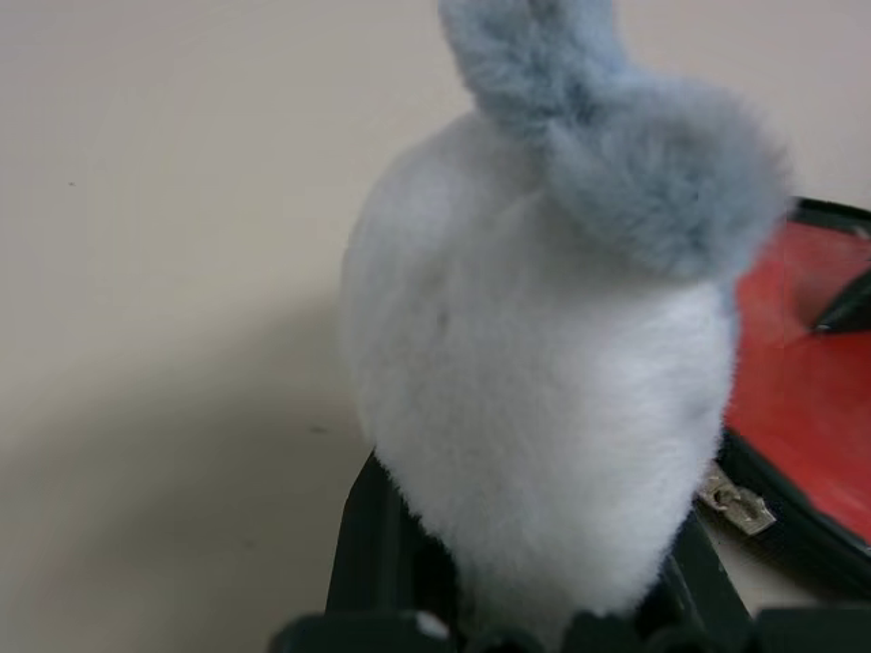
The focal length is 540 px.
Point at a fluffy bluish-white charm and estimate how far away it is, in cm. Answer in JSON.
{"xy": [543, 410], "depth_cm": 5.5}
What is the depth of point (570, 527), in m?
0.056
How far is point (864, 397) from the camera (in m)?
0.142
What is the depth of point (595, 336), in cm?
5.4
